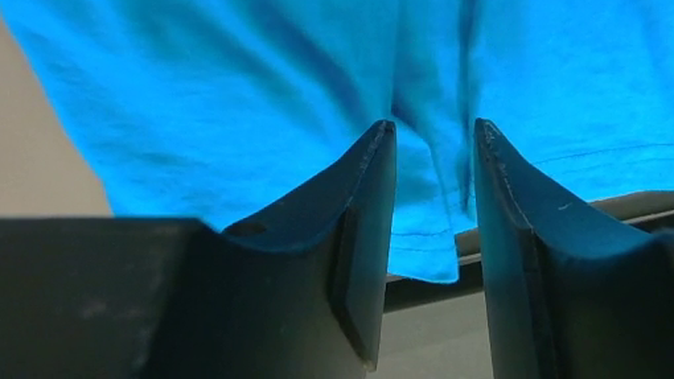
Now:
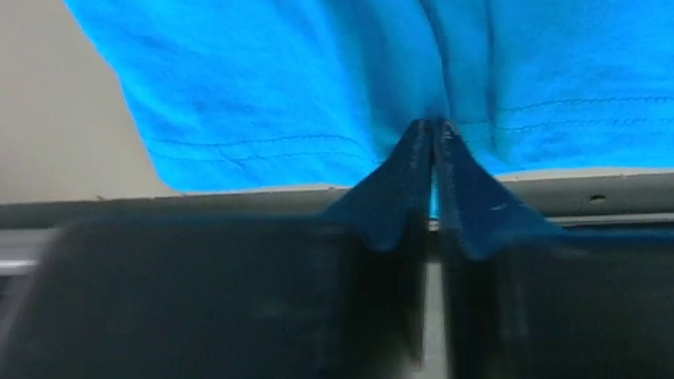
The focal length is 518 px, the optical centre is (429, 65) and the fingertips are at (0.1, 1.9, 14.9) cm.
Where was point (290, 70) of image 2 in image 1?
[294, 168]
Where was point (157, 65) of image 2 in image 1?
[162, 179]
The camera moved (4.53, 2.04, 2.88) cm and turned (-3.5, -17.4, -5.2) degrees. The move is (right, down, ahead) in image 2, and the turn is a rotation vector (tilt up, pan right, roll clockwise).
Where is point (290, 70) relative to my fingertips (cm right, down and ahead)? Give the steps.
Same point in image 1: (294, 168)
Lens distortion: small
Corrected for the turn = (294, 168) rotated by (3.5, 17.4, 5.2) degrees = (448, 127)
Shift in x = 448 − 290 = 158 px
Pixels from centre = 448 − 429 = 19 px
Depth = (focal length × move right − pixels from centre × move ahead) ÷ shift = (518 × 4.53 − 19 × 2.88) ÷ 158 = (2346.54 − 54.72) ÷ 158 = 2291.82 ÷ 158 = 14.5 cm
Right of the camera = (x − centre x) × depth ÷ focal length = (290 − 429) × 14.5 ÷ 518 = -3.9 cm
Down from the camera = (y − centre y) × depth ÷ focal length = (70 − 65) × 14.5 ÷ 518 = 0.1 cm
From the fingertips = (right, down, depth) − fingertips = (-3.9, 0.1, 14.5) − (0.1, 1.9, 14.9) = (-4.0, -1.8, -0.4) cm
If I closed now, would that point be between the fingertips? maybe
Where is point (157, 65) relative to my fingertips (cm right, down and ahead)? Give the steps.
Same point in image 1: (162, 179)
Lens distortion: small
Corrected for the turn = (162, 179) rotated by (3.5, 17.4, 5.2) degrees = (334, 121)
Shift in x = 334 − 157 = 177 px
Pixels from centre = 334 − 429 = -95 px
Depth = (focal length × move right − pixels from centre × move ahead) ÷ shift = (518 × 4.53 − (-95) × 2.88) ÷ 177 = (2346.54 − (-273.6)) ÷ 177 = 2620.14 ÷ 177 = 14.8 cm
Right of the camera = (x − centre x) × depth ÷ focal length = (157 − 429) × 14.8 ÷ 518 = -7.8 cm
Down from the camera = (y − centre y) × depth ÷ focal length = (65 − 65) × 14.8 ÷ 518 = 0.0 cm
From the fingertips = (right, down, depth) − fingertips = (-7.8, 0.0, 14.8) − (0.1, 1.9, 14.9) = (-7.9, -1.9, -0.1) cm
If I closed now, would that point be between the fingertips? no
